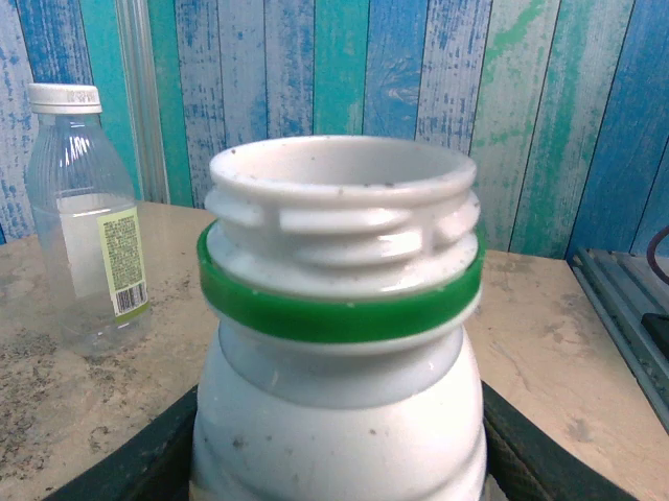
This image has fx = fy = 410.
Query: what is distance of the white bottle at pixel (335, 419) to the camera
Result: Maybe 55 mm.
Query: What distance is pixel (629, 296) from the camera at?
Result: It's roughly 463 mm from the lens.
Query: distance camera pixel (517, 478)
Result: Around 71 mm.
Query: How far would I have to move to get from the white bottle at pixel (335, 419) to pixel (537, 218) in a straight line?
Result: roughly 630 mm
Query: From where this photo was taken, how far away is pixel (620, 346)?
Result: 380 mm or so.
